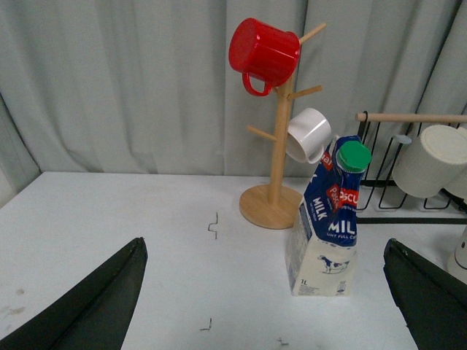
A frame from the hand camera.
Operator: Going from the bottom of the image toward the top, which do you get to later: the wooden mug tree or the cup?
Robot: the cup
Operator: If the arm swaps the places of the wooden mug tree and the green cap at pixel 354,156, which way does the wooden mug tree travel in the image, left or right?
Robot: right
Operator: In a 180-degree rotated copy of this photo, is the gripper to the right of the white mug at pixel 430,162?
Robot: yes
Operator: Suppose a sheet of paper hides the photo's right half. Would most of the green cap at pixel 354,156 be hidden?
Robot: yes
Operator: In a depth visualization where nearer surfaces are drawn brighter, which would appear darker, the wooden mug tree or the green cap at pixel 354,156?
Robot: the wooden mug tree
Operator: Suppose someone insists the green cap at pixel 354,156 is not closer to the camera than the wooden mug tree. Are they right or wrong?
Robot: wrong
